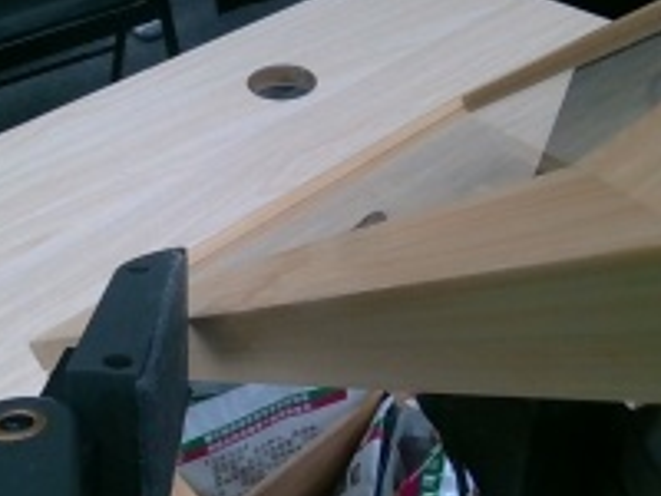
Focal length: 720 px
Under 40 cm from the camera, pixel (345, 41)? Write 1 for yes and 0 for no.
0
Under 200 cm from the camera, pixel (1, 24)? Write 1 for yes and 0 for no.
1
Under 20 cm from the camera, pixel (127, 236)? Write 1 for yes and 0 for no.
0
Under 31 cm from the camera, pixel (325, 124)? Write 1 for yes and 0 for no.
0
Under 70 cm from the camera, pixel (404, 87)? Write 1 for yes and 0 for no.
1
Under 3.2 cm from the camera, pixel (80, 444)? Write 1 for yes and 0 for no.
0
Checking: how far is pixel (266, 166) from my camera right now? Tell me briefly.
44.3 cm or so.
